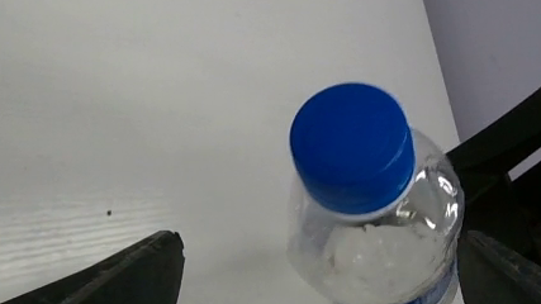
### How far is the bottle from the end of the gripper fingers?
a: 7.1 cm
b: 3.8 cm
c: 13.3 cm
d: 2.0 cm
b

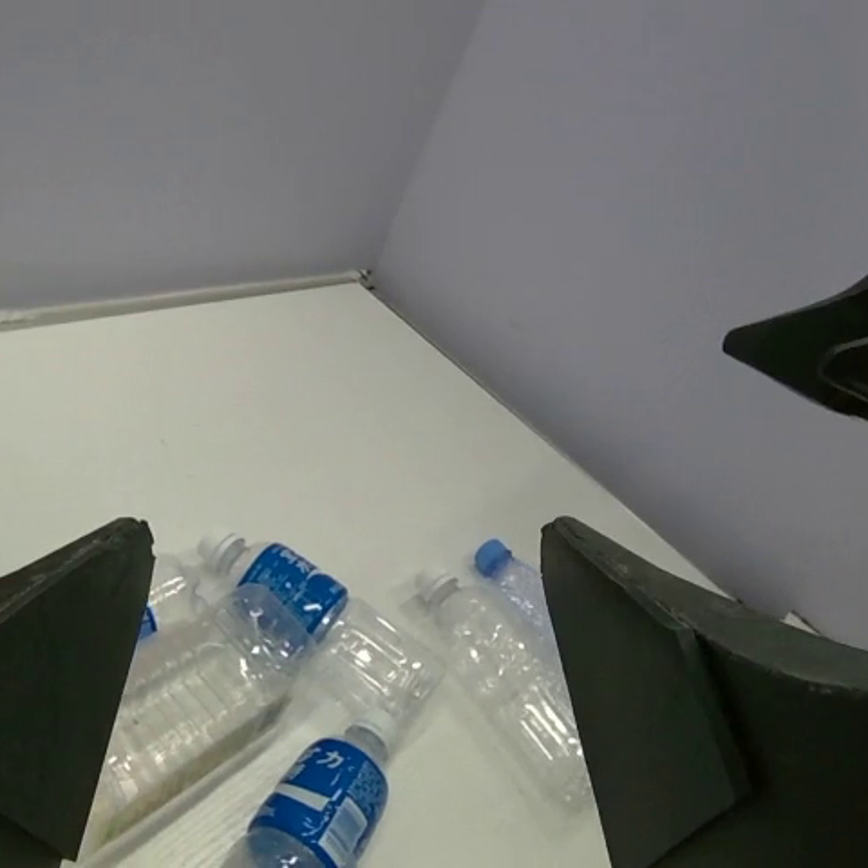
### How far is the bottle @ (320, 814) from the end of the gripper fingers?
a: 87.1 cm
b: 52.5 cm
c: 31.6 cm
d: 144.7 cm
c

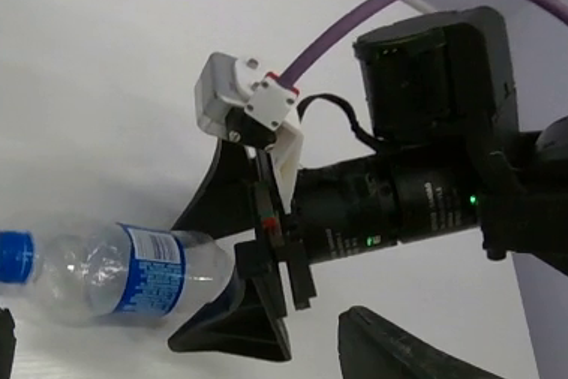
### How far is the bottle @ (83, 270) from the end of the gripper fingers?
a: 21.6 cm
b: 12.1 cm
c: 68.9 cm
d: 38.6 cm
a

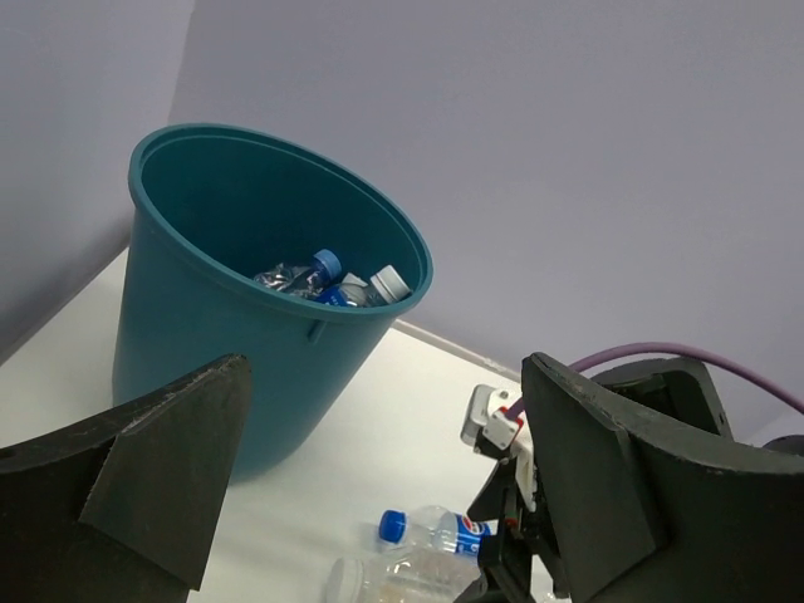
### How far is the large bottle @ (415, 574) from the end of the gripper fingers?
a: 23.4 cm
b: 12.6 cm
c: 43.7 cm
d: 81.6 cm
c

